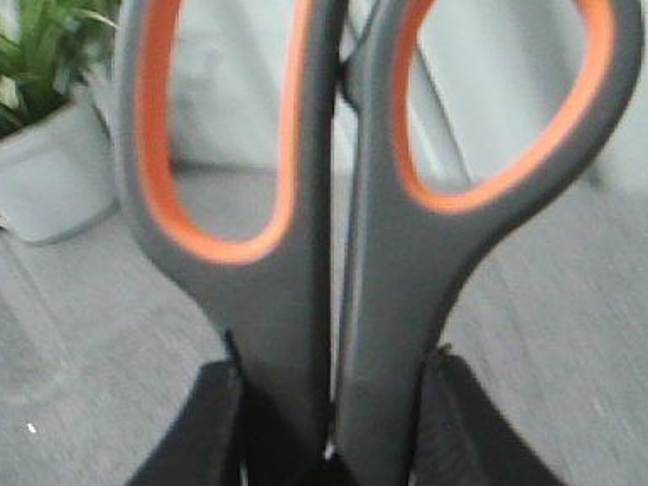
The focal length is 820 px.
**Compared with the point at column 610, row 228, is the point at column 223, row 453 closer to the camera?**
Yes

**How much distance separates the camera from the point at column 149, row 426 in mm?**
564

**What's the straight distance from the point at column 149, row 426 over to the point at column 274, row 333 in mm?**
482

**Which is farther away in this picture, the point at column 2, row 135 or the point at column 297, row 172?**
point at column 2, row 135

**Find the distance between the point at column 274, row 333 and the camera. In mm, please.**
109

